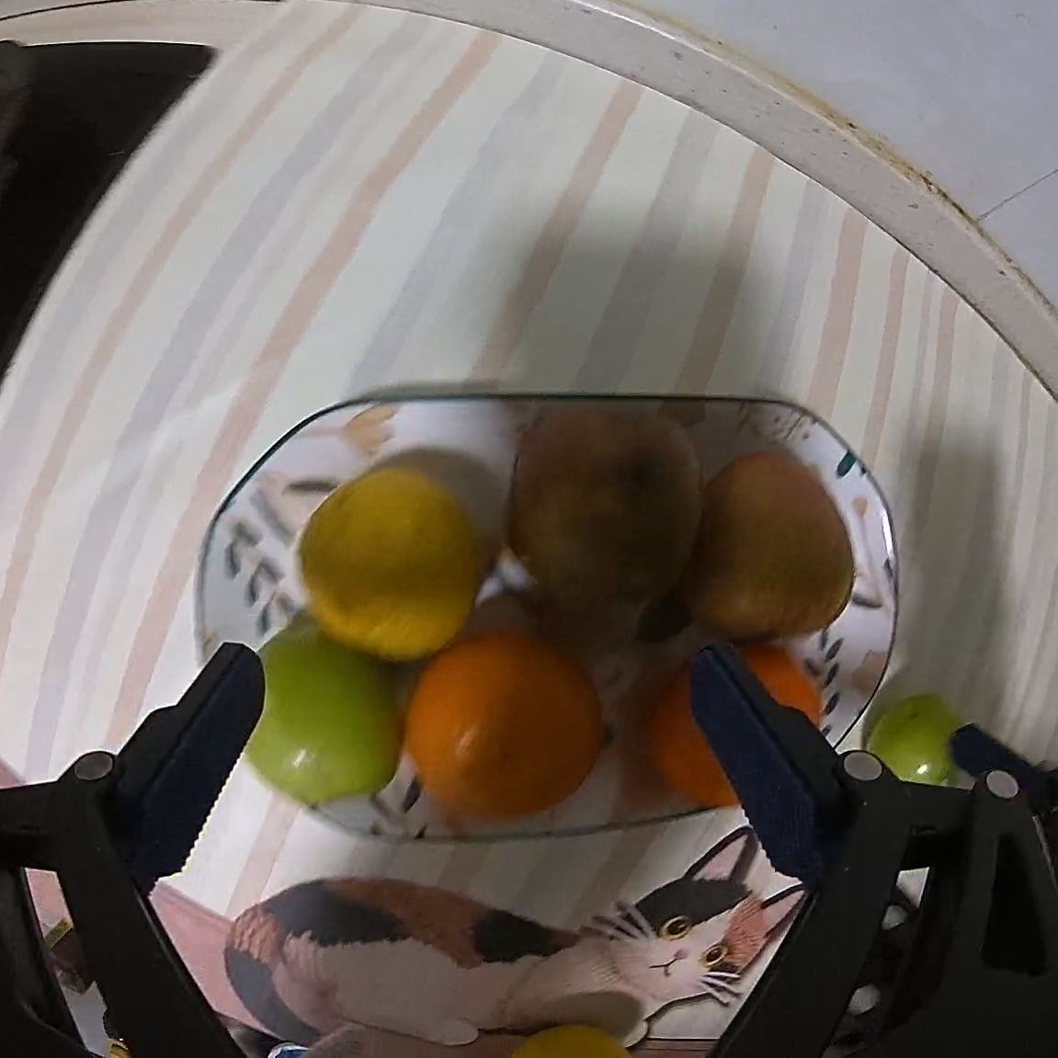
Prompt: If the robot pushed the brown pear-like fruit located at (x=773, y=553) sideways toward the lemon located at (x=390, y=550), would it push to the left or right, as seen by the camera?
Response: left

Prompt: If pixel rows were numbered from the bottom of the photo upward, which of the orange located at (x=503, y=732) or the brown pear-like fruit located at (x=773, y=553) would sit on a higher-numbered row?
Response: the brown pear-like fruit

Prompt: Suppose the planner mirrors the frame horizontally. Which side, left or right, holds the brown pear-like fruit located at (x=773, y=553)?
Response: left

